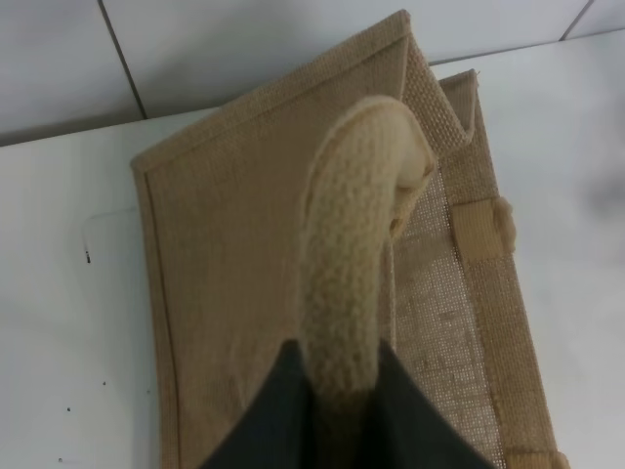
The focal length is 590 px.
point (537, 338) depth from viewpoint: 48.3 centimetres
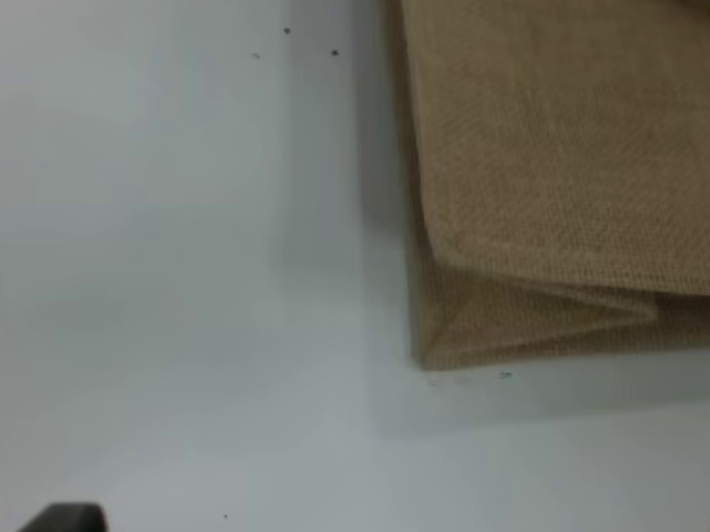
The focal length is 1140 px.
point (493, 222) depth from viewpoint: 37.1 centimetres
